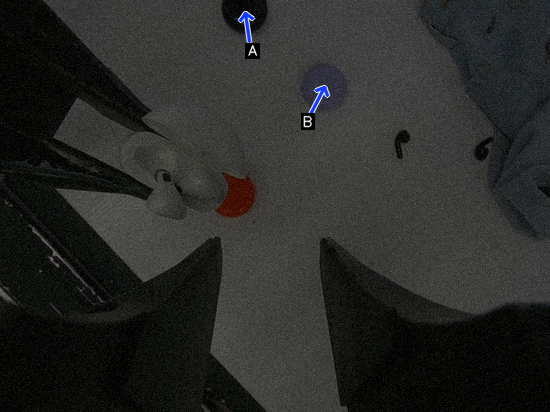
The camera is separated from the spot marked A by 35 centimetres.
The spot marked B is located 26 centimetres from the end effector's fingertips.
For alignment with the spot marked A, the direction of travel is left.
